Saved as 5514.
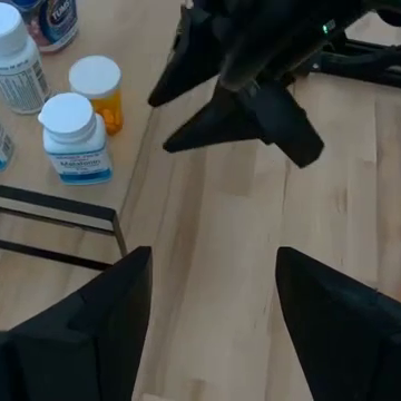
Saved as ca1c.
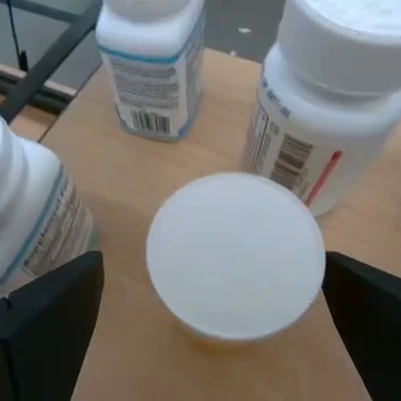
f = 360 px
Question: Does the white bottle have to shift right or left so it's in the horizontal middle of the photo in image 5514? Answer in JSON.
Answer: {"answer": "right"}

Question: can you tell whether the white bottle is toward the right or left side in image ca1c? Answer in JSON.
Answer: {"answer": "right"}

